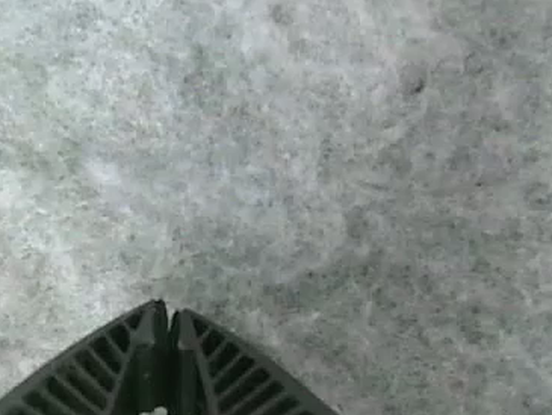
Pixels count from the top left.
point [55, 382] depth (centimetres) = 10.1
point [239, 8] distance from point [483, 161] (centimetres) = 6.0
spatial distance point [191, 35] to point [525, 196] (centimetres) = 7.7
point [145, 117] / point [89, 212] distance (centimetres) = 2.3
